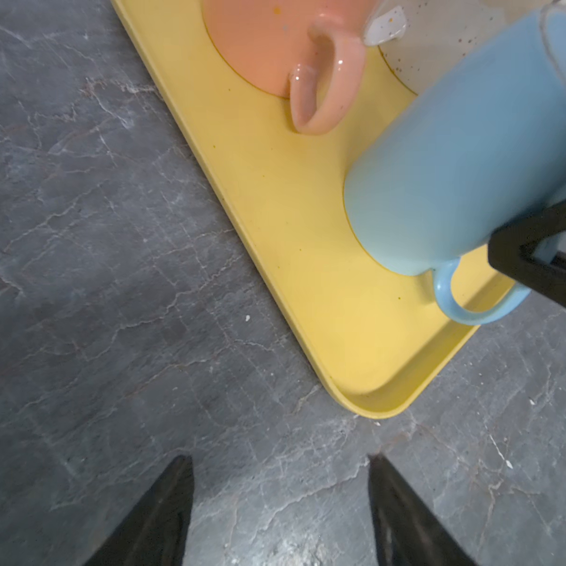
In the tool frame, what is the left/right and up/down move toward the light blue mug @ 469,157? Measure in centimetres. Move the gripper 8.0 cm right and 7.4 cm up.
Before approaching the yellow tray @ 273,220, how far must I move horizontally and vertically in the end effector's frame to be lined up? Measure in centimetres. To center the yellow tray @ 273,220 on the tool axis, the gripper moves 0.2 cm left and 4.1 cm up.
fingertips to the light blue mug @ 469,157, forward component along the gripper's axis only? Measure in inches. Estimated 3.1 in.
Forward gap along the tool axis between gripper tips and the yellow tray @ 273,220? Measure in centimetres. About 10.6 cm along the axis.
